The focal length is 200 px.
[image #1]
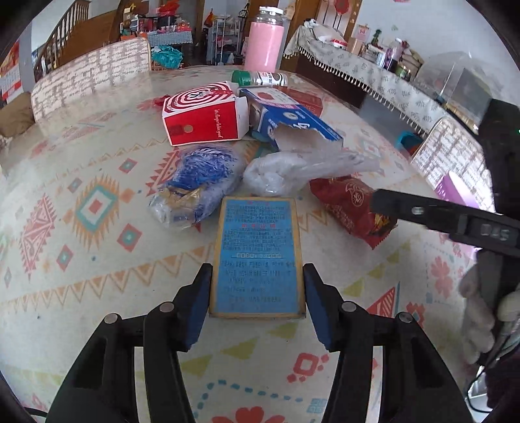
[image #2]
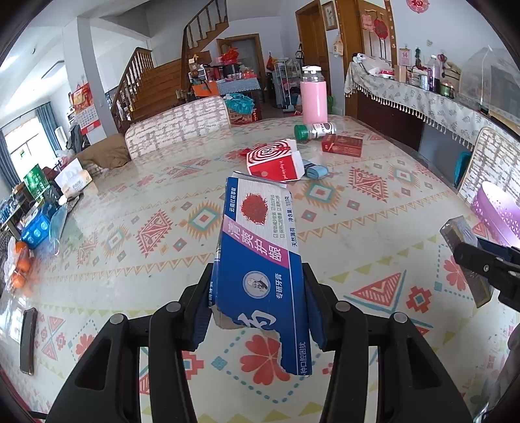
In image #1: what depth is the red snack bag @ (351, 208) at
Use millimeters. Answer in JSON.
{"result_mm": 144}

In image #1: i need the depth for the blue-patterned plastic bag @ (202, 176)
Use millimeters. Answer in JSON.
{"result_mm": 137}

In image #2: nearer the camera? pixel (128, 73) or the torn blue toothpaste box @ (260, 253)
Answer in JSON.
{"result": "torn blue toothpaste box @ (260, 253)"}

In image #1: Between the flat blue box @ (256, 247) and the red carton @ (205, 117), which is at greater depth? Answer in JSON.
{"result": "red carton"}

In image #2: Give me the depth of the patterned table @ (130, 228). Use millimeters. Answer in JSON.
{"result_mm": 319}

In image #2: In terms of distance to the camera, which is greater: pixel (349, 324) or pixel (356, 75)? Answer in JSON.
{"result": "pixel (356, 75)"}

